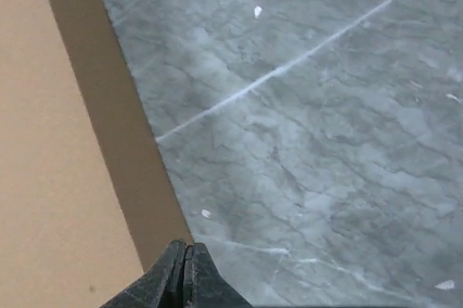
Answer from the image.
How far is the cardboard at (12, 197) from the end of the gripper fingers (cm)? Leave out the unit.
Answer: 9.5
